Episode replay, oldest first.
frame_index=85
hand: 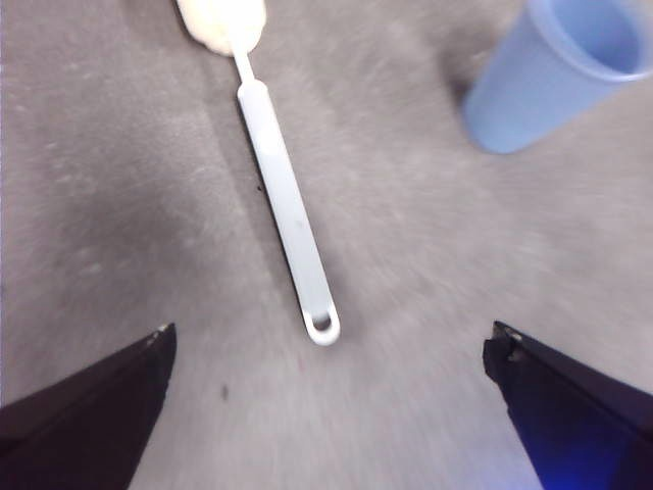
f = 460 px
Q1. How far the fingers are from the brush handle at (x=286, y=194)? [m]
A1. 0.159

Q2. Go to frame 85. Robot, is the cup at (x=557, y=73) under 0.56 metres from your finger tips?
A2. Yes

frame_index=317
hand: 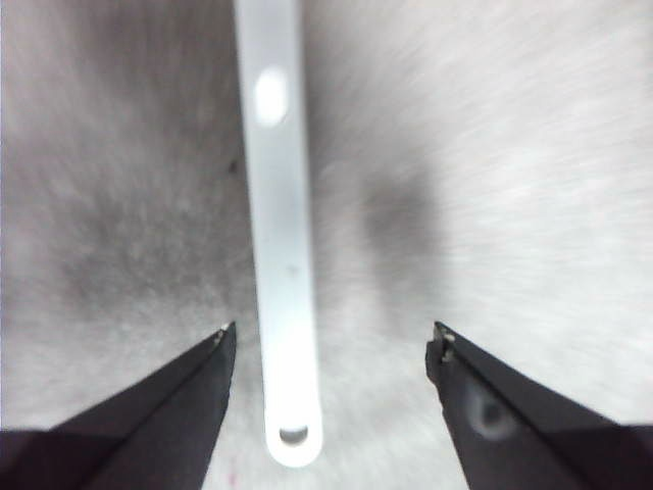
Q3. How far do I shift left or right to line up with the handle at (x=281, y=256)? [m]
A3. 0.017 to the left

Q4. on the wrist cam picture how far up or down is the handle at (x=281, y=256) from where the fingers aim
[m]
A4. 0.015 up

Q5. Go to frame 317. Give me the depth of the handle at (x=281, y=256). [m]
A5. 0.153

